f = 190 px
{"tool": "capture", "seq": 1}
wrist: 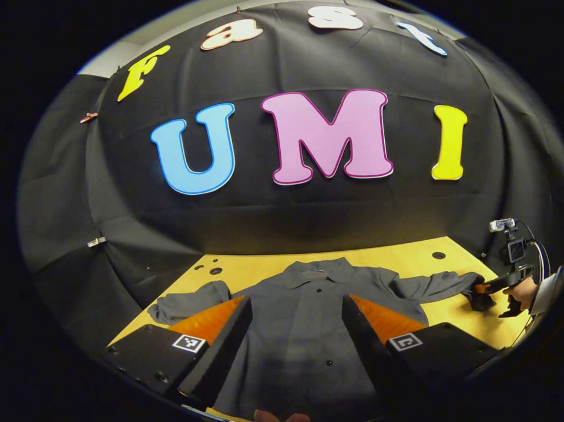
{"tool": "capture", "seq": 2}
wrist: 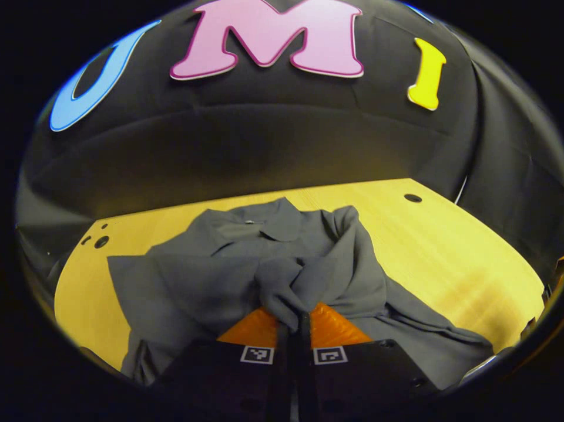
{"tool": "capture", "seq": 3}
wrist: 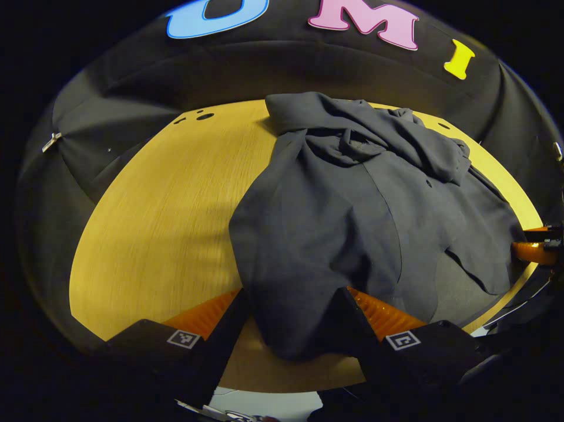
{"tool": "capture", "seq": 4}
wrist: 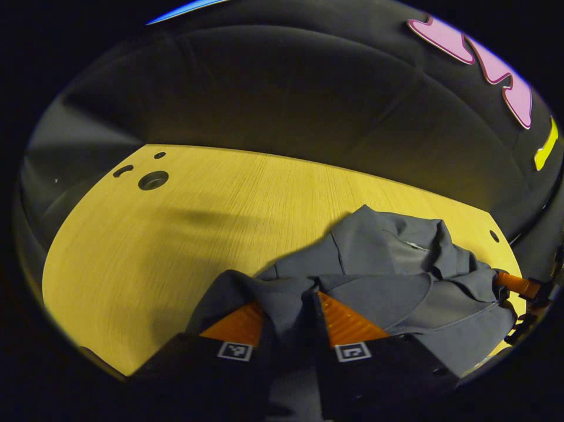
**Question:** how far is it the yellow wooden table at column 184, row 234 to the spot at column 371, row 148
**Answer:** 314 millimetres

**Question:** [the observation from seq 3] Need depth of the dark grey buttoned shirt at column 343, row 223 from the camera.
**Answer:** 169 millimetres

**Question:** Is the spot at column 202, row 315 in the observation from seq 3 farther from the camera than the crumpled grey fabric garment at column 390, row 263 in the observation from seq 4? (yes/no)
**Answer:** no

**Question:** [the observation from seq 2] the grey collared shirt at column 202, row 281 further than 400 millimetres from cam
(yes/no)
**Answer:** no

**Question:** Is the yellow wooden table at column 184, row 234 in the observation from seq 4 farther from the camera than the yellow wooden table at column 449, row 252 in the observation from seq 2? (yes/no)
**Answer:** no

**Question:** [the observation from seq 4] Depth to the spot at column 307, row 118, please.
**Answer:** 252 millimetres

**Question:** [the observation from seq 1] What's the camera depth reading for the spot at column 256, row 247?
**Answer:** 719 millimetres

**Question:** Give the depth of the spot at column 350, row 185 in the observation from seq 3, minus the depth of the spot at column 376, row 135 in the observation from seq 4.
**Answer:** -47 millimetres

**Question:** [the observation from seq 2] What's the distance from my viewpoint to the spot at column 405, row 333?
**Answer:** 120 millimetres

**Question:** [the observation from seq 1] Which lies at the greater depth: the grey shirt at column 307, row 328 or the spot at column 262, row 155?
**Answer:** the spot at column 262, row 155

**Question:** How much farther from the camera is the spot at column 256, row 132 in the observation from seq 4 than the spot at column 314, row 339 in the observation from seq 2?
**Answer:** 213 millimetres

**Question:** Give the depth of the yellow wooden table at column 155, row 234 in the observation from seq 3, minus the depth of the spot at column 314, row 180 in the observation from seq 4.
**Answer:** -108 millimetres

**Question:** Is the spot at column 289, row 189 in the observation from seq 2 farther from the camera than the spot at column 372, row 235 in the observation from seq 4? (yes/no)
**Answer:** yes

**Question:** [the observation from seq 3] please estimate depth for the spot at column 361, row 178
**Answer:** 214 millimetres

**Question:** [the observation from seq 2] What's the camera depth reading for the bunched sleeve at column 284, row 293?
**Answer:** 121 millimetres

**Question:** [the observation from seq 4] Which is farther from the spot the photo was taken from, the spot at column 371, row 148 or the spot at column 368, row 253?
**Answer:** the spot at column 371, row 148

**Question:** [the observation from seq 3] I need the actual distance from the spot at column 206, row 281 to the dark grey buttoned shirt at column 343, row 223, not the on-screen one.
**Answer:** 141 millimetres

